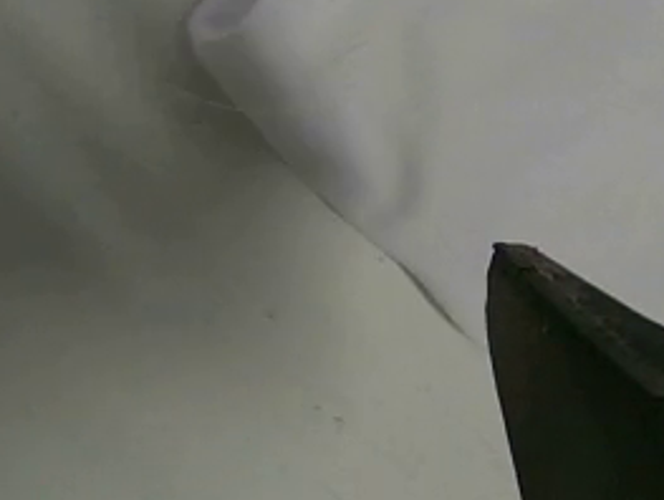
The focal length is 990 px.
Compute the norm of the vector from point [127, 223] to point [453, 304]. Give it in cm.
Around 7.3 cm.

Does the camera see point [218, 433] at a greater distance than point [64, 210]? Return a boolean.
True

Looking at this photo, what's the depth of point [160, 258], in cm?
Around 19.3 cm.

Looking at this photo, what's the depth of point [180, 241], in cm?
Around 19.2 cm.

